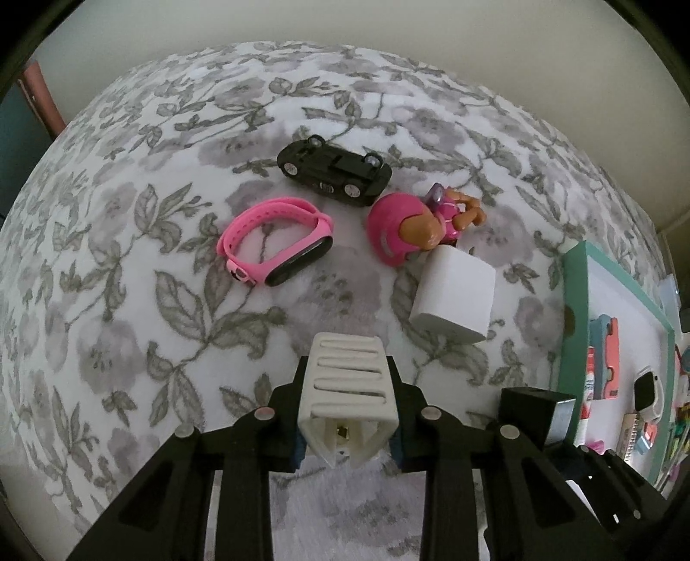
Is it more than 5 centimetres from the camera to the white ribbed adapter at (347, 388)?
yes
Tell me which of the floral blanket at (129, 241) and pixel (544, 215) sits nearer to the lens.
floral blanket at (129, 241)
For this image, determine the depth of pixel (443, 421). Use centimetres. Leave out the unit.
7.5
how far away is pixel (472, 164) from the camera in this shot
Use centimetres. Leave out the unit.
19.3
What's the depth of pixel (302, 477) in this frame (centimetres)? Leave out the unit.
11.9
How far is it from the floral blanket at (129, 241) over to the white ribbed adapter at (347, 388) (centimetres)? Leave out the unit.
19.5
